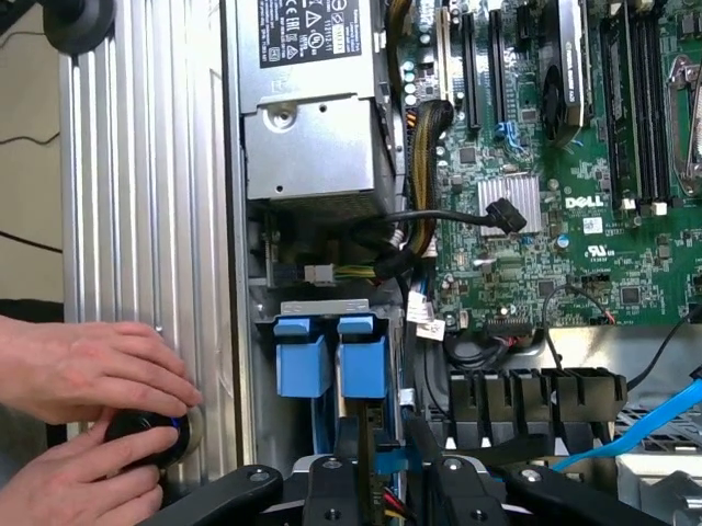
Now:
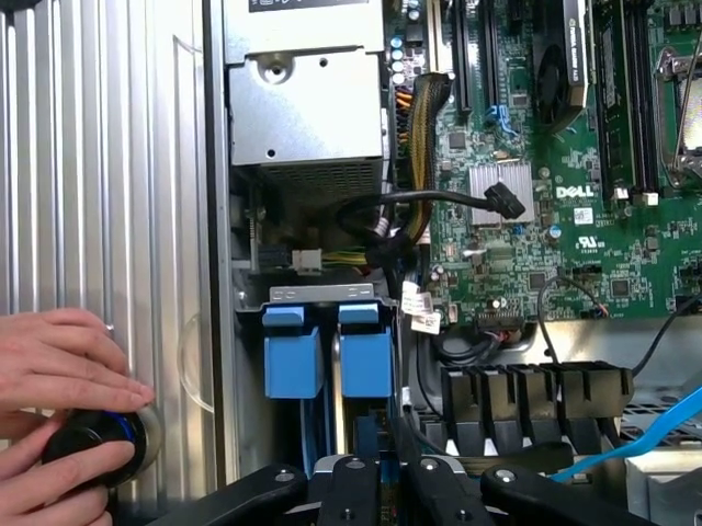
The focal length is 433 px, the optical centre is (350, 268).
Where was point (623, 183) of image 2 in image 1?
[630, 194]
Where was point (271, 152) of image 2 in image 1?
[279, 188]
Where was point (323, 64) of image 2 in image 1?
[322, 110]
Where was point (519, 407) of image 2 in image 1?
[515, 409]
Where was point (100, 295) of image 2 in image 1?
[150, 302]
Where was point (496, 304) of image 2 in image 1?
[504, 311]
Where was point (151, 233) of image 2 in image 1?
[193, 246]
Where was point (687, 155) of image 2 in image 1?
[699, 163]
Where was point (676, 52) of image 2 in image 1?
[689, 60]
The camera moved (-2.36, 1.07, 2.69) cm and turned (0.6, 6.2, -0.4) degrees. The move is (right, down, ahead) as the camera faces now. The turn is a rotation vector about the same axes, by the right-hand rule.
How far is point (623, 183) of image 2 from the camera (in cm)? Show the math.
Match in image 1: (630, 194)
Lens distortion: small
With the camera's turn undone = (630, 194) rotated by (-0.6, -6.2, 0.4) degrees = (568, 205)
Shift in x = 568 - 623 = -55 px
Pixels from centre = 568 - 350 = 218 px
Depth = (focal length · move right - pixels from centre · move ahead) / shift = (433 · (-2.36) - 218 · 2.69) / (-55) = (-1021.88 - 586.42) / (-55) = -1608.3 / (-55) = 29.2 cm
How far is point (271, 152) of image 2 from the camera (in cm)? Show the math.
Match in image 1: (279, 188)
Lens distortion: small
With the camera's turn undone = (279, 188) rotated by (-0.6, -6.2, 0.4) degrees = (231, 190)
Shift in x = 231 - 271 = -40 px
Pixels from centre = 231 - 350 = -119 px
Depth = (focal length · move right - pixels from centre · move ahead) / shift = (433 · (-2.36) - (-119) · 2.69) / (-40) = (-1021.88 - (-320.11)) / (-40) = -701.77 / (-40) = 17.5 cm
